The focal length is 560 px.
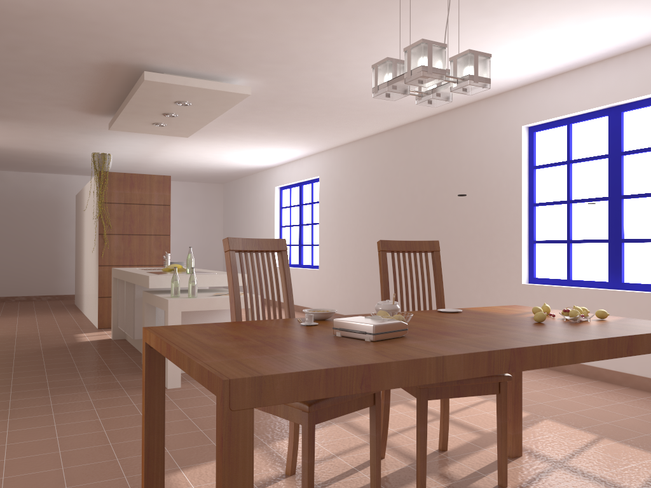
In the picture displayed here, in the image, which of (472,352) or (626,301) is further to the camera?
(626,301)

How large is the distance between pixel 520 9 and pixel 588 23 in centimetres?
55

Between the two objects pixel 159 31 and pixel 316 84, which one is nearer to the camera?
pixel 159 31

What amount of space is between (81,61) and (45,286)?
7.83 metres

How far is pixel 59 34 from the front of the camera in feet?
12.8

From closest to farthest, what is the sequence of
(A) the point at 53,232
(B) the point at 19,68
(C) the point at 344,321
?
(C) the point at 344,321
(B) the point at 19,68
(A) the point at 53,232

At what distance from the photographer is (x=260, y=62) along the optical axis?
14.7ft

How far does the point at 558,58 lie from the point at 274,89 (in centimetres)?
243

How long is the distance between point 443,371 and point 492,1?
2.70 meters

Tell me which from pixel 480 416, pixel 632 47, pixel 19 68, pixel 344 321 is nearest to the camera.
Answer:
pixel 344 321

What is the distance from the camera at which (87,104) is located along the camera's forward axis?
579 centimetres

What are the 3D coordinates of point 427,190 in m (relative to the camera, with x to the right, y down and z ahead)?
(1.14, -0.59, 6.31)

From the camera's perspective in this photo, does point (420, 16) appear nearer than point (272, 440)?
No

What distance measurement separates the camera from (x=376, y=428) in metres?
2.22

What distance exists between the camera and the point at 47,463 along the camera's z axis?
2.65 metres

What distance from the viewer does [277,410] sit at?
6.81 feet

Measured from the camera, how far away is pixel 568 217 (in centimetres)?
478

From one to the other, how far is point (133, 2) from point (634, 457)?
3712 mm

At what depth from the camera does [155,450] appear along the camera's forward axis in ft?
6.37

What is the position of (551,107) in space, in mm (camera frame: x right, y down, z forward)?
(1936, -1168, 4829)

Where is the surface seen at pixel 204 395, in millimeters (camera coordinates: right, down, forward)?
(-837, 1048, 3897)

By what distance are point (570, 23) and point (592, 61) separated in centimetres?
89

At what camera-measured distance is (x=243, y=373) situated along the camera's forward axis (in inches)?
48.7
